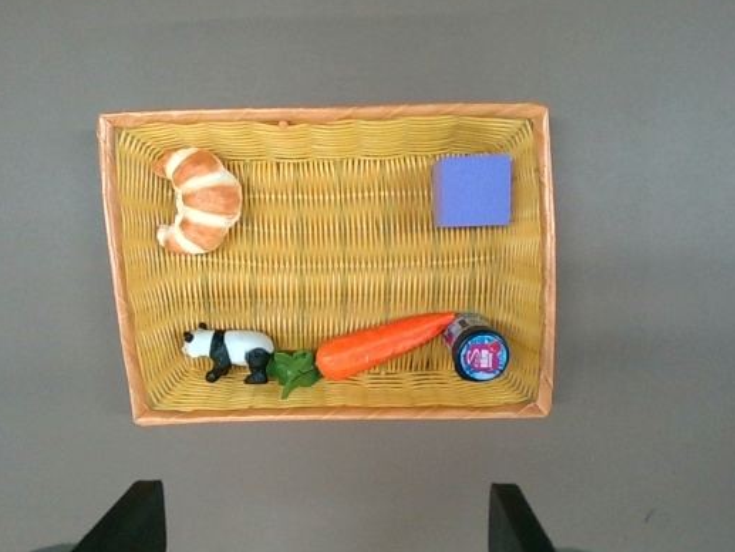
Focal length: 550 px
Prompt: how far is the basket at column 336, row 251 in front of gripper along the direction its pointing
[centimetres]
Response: About 39.8 centimetres

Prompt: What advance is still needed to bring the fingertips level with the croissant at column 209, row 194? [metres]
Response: About 0.346 metres

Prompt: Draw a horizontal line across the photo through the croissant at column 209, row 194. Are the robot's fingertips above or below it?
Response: Below

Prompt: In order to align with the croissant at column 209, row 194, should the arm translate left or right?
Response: Left

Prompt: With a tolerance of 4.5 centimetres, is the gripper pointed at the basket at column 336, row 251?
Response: No

